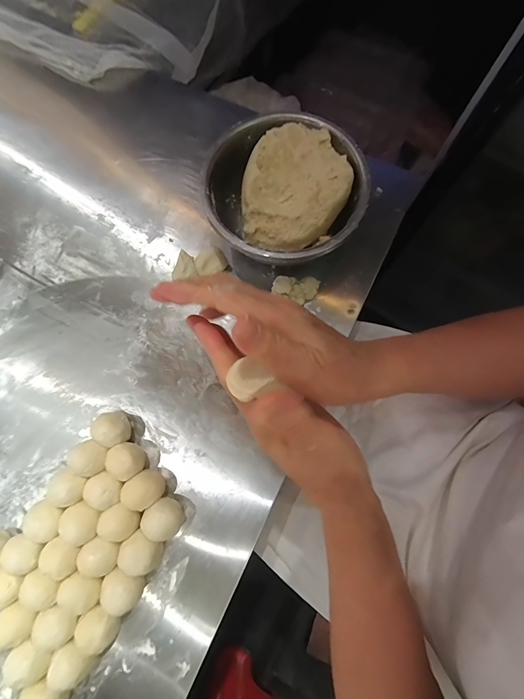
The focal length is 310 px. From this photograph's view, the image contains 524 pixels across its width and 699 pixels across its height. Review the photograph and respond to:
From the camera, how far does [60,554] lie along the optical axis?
0.341 m

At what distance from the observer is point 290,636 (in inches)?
41.96

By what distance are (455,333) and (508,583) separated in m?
0.171

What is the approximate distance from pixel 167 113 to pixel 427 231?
1.837 ft

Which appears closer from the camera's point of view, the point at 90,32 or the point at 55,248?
the point at 55,248

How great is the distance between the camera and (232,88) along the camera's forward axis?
766mm

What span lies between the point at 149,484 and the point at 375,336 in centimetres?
38.2

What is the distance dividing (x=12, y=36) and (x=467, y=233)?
0.916m

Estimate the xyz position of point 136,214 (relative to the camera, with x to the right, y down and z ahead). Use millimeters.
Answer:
(-190, -204, 477)

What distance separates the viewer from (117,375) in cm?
41.8

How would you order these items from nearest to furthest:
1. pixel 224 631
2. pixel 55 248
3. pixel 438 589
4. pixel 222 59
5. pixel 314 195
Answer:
1. pixel 438 589
2. pixel 314 195
3. pixel 55 248
4. pixel 222 59
5. pixel 224 631

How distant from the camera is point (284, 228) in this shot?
41.3cm

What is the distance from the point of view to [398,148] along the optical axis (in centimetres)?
87.0

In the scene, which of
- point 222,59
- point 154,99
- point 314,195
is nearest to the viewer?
point 314,195

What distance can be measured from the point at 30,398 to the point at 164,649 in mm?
343

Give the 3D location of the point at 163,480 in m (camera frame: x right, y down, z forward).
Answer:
(-0.120, 0.159, 0.380)

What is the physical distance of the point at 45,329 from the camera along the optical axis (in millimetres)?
438

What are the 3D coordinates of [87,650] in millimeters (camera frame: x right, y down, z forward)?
(-179, 308, 322)

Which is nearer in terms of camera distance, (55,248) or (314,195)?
(314,195)

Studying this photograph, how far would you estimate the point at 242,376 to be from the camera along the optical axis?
0.208 metres

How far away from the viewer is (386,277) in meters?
0.805

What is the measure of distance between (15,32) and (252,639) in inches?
63.73

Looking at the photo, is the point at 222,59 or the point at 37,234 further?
the point at 222,59
